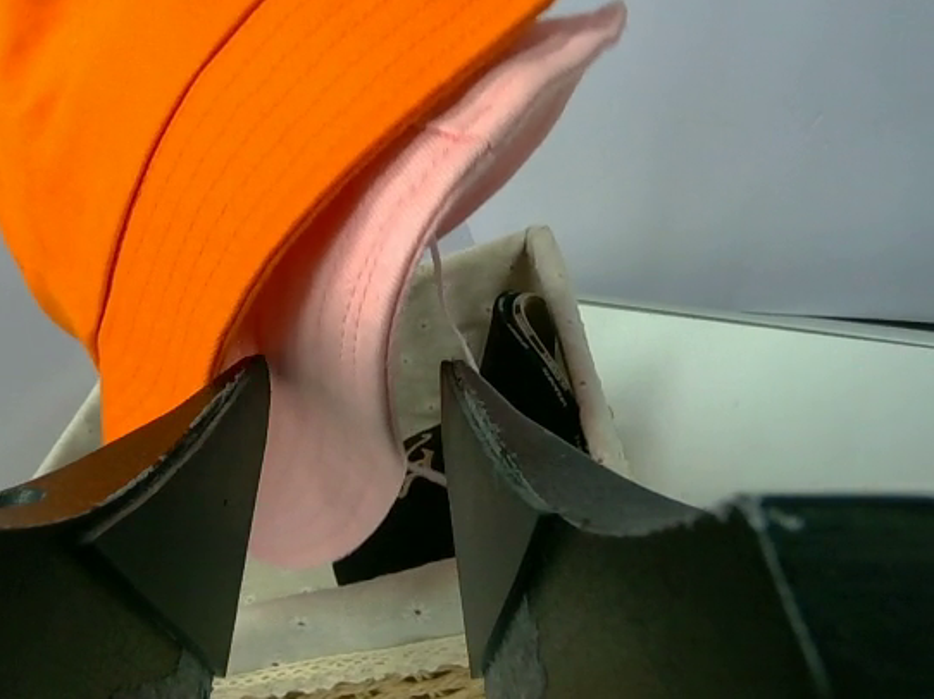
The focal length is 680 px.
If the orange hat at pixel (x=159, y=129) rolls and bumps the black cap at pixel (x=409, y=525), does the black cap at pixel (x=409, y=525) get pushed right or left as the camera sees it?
right
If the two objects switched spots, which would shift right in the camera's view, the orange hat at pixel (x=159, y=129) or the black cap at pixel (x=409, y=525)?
the orange hat
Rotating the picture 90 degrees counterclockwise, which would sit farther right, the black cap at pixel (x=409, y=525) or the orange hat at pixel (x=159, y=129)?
the black cap
